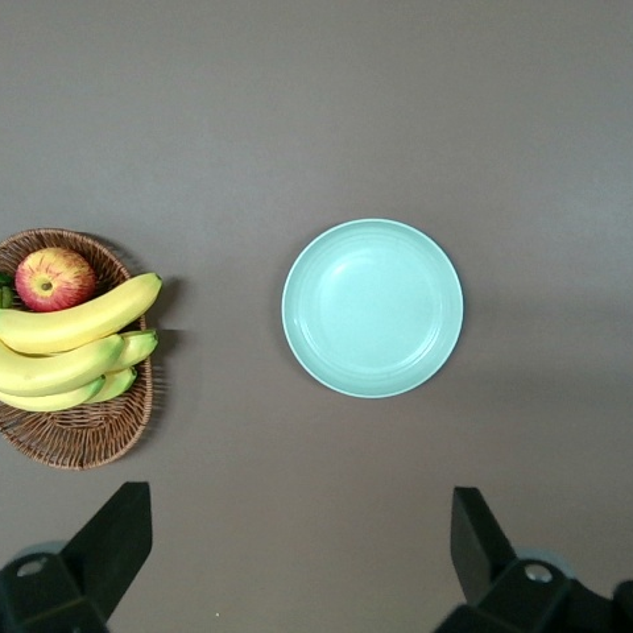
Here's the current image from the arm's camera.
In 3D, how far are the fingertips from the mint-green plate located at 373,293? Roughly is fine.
About 43 cm.
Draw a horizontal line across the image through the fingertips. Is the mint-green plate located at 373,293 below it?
No.
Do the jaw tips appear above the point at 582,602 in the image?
Yes.
